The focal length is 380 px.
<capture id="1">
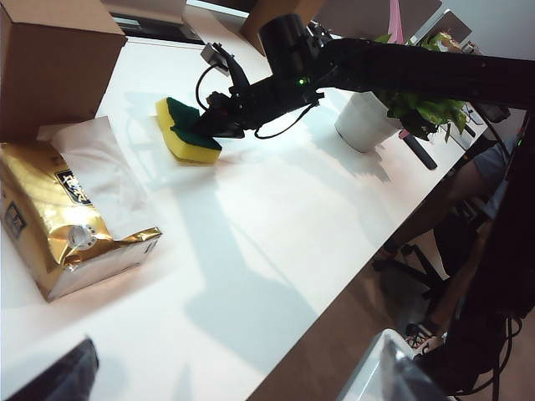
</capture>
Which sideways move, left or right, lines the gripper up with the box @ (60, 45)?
Left
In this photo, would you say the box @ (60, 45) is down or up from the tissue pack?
Up
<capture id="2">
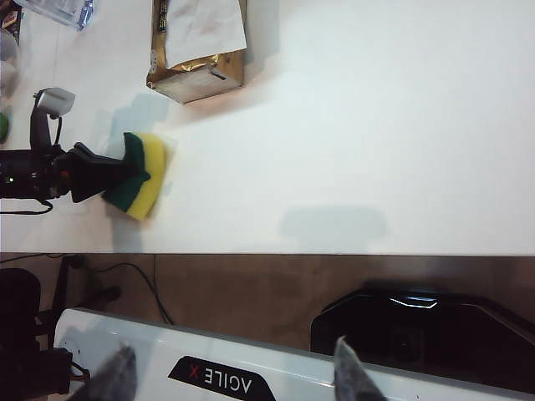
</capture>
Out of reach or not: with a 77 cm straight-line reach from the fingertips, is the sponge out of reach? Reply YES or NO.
NO
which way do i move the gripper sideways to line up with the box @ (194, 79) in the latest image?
Left
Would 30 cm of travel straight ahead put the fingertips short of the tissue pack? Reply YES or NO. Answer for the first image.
NO
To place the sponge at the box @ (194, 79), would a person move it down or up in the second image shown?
Up
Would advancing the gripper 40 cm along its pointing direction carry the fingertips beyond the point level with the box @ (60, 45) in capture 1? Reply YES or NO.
YES
